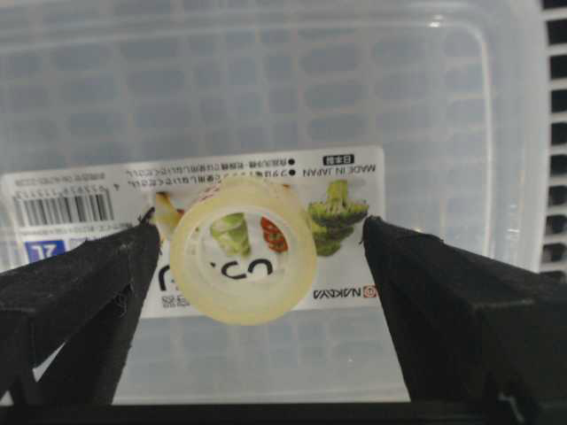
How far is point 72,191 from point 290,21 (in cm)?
8.3

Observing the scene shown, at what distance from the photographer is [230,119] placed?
6.49 inches

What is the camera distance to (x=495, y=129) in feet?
0.54

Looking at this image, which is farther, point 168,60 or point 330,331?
point 330,331

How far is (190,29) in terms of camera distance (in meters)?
0.16

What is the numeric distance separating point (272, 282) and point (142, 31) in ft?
0.27

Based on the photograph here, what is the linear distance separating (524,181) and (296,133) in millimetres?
70

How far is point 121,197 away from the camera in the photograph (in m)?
0.17

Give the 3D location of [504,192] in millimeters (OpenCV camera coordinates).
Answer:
(70, -5, 170)

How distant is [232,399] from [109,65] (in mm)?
119

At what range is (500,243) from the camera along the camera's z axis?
17.6 cm

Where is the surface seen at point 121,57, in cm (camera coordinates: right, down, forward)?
(-4.3, -4.3, 16.0)

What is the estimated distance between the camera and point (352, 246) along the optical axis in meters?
0.18

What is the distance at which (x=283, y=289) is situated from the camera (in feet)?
0.56

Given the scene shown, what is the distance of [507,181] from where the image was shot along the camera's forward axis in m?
0.17

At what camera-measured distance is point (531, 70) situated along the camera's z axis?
15.8cm

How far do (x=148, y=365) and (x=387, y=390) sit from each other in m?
0.08

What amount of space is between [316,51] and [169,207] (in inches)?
2.52

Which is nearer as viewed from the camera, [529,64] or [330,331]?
[529,64]

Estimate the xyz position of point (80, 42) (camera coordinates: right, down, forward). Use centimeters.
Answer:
(-5.5, -4.7, 15.9)
